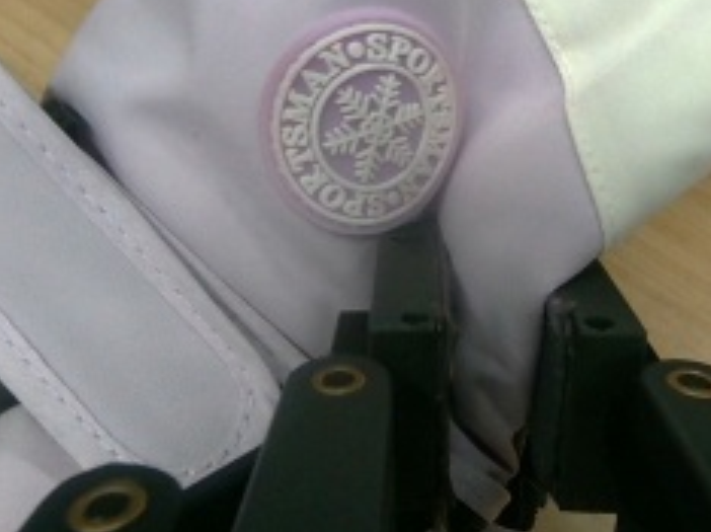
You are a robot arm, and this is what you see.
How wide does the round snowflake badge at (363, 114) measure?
Roughly 2.4 cm.
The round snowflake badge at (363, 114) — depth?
Roughly 8.3 cm.
